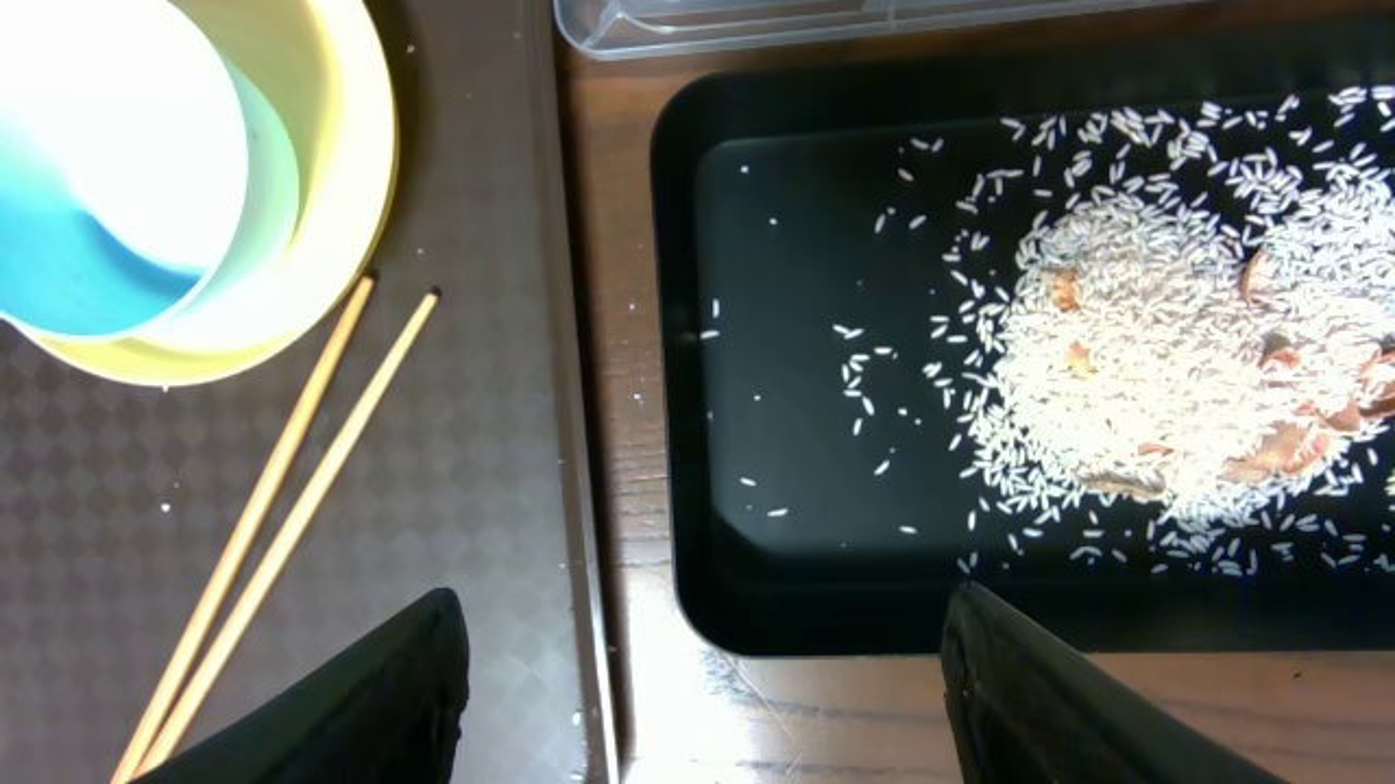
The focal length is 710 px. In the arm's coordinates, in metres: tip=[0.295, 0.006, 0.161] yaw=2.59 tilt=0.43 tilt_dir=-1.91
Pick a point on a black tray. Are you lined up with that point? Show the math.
Black tray: at (811, 580)
Where the gripper would land: (737, 476)
Error right in the image ≈ 0.029 m
Error up in the image ≈ -0.039 m
Image right, in the arm's axes = (cos(yaw), sin(yaw)) = (cos(2.59), sin(2.59)) = (-0.852, 0.524)
Image up, in the arm's axes = (-sin(yaw), cos(yaw)) = (-0.524, -0.852)
Move = error right * image right + error up * image up = 0.029 * (-0.852, 0.524) + (-0.039) * (-0.524, -0.852) = (-0.004, 0.048) m
Target = tip + move = (0.295, 0.006) + (-0.004, 0.048) = (0.291, 0.054) m
Length of the move = sqrt((-0.004)^2 + 0.048^2) = 0.048 m
Lined up (within 0.02 m)? 0.048 >= 0.02, so no
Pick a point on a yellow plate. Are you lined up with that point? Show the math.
Yellow plate: at (301, 44)
Where the gripper would land: (737, 476)
Error right in the image ≈ -0.166 m
Error up in the image ≈ 0.163 m
Image right, in the arm's axes = (cos(yaw), sin(yaw)) = (cos(2.59), sin(2.59)) = (-0.852, 0.524)
Image up, in the arm's axes = (-sin(yaw), cos(yaw)) = (-0.524, -0.852)
Move = error right * image right + error up * image up = -0.166 * (-0.852, 0.524) + 0.163 * (-0.524, -0.852) = (0.056, -0.226) m
Target = tip + move = (0.295, 0.006) + (0.056, -0.226) = (0.351, -0.220) m
Length of the move = sqrt(0.056^2 + (-0.226)^2) = 0.233 m
Lined up (within 0.02 m)? 0.233 >= 0.02, so no
